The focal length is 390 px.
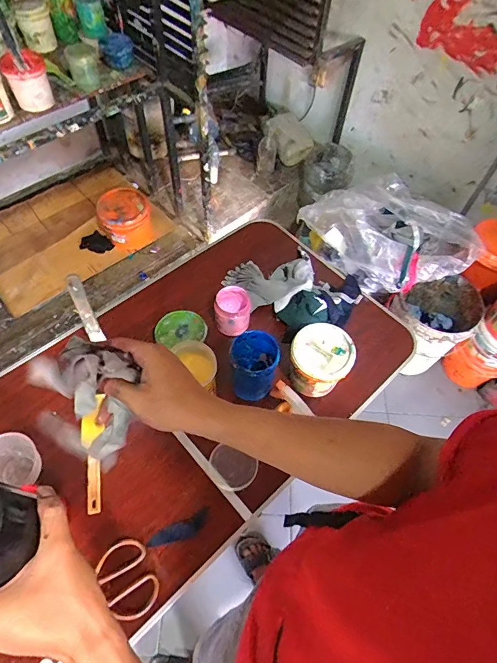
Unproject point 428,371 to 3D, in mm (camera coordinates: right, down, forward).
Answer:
(732, 164, 1598)

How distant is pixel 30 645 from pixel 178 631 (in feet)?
3.68

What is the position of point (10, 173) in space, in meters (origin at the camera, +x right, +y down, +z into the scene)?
(-1.204, -0.798, 1.986)

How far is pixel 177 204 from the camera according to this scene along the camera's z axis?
6.079 ft

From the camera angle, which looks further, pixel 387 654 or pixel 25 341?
pixel 25 341

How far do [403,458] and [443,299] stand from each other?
1324 millimetres

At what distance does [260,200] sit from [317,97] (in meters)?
0.56

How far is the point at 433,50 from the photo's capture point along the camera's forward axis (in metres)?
1.37

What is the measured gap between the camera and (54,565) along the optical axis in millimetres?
314

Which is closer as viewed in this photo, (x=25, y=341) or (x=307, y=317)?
(x=307, y=317)

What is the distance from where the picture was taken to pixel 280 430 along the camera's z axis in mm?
414

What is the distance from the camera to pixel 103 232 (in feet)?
5.92

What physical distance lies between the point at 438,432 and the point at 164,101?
169.6 cm

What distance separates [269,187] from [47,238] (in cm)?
116.1

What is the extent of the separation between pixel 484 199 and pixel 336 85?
2.604 ft

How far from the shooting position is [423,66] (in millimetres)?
1368

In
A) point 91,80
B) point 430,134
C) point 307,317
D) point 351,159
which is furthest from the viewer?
point 351,159

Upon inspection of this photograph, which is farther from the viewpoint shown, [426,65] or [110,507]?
[426,65]

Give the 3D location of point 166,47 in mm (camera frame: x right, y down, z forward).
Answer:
(-268, -933, 1289)

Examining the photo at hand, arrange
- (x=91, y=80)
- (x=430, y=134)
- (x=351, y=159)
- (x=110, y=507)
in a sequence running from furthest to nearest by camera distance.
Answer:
(x=351, y=159) > (x=430, y=134) > (x=91, y=80) > (x=110, y=507)

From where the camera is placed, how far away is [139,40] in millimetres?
1373

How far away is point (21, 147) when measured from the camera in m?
1.17

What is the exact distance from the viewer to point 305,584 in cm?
40.1
